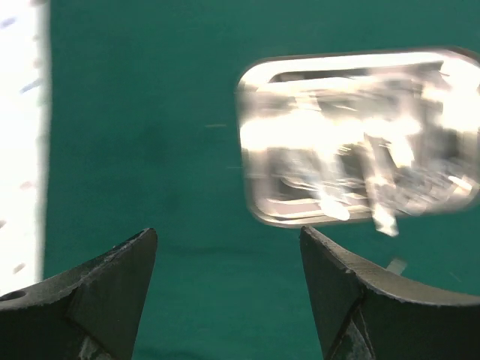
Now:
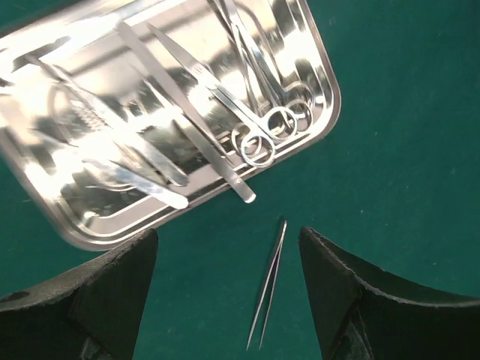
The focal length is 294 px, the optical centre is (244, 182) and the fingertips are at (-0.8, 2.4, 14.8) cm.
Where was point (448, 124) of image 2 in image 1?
out of view
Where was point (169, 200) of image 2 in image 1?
[331, 210]
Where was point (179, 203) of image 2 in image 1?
[341, 216]
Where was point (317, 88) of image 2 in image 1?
[456, 170]
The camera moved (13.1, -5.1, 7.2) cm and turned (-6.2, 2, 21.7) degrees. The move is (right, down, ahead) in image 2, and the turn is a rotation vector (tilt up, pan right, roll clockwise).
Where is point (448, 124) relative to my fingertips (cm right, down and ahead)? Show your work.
Same point in image 1: out of view, so can't triangulate
Depth by eye ~ 27.1 cm
Right of the camera ~ 19.1 cm
Down from the camera ~ -5.5 cm
Offset = (right, down, depth) - fingertips = (19.1, -5.5, 27.1) - (-0.8, 2.4, 14.8) = (19.9, -7.9, 12.3) cm
Between the fingers? no
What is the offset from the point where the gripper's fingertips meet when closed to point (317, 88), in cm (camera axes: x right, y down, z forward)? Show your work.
Same point in image 1: (456, 170)
Lens distortion: small
Without the rotation = (456, 170) rotated by (6.2, -2, -21.7) degrees = (421, 63)
Shift in x = 421 - 317 = 104 px
Pixels from centre = 421 - 244 = 177 px
Depth = (focal length * move right - pixels from centre * move ahead) / shift = (294 * 13.1 - 177 * 7.2) / 104 = (3851.4 - 1274.4) / 104 = 2577 / 104 = 24.8 cm
Right of the camera = (x - centre x) * depth / focal length = (317 - 244) * 24.8 / 294 = 6.2 cm
Down from the camera = (y - centre y) * depth / focal length = (88 - 182) * 24.8 / 294 = -7.9 cm
Offset = (right, down, depth) - fingertips = (6.2, -7.9, 24.8) - (-0.8, 2.4, 14.8) = (7.0, -10.3, 10.0) cm
Between the fingers? no
